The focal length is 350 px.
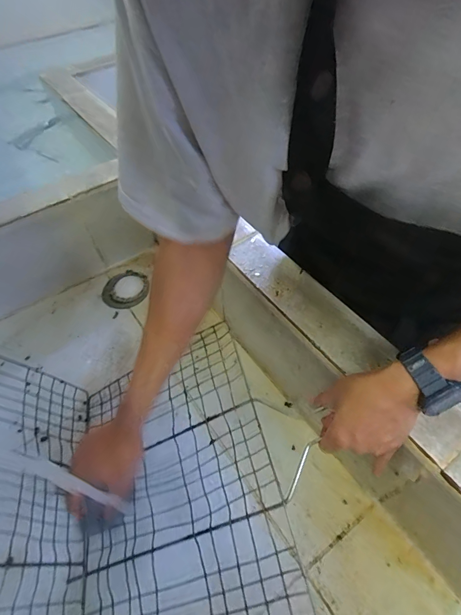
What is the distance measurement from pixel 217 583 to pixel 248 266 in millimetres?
401

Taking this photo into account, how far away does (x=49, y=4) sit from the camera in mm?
1172

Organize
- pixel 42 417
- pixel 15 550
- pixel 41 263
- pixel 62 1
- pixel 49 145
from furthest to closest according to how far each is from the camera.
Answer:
pixel 62 1
pixel 49 145
pixel 41 263
pixel 42 417
pixel 15 550

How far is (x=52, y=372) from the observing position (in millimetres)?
654

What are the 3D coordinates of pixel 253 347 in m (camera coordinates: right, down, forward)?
(0.041, 0.071, 0.624)

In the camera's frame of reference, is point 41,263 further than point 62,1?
No

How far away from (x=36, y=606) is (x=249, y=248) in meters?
0.526

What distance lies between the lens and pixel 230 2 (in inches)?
7.06

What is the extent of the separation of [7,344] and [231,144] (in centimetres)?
66.5

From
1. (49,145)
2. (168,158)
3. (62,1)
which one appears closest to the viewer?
(168,158)

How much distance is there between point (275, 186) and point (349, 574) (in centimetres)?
51.0

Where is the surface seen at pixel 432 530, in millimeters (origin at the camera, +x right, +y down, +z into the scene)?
(239, 264, 414)

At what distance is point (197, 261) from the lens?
1.327 ft

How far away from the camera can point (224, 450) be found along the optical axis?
457 mm

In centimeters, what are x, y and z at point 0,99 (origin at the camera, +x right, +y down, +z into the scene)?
(-79.4, -71.7, 121.0)

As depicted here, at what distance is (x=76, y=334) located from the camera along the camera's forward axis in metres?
0.724

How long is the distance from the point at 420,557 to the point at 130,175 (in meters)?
0.604

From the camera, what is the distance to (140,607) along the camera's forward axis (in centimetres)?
40.4

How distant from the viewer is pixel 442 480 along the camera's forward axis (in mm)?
356

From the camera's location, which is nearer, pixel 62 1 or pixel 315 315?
pixel 315 315

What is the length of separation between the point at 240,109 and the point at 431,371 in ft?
0.912

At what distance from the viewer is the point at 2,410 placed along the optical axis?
476 millimetres

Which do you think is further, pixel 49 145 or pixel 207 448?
pixel 49 145
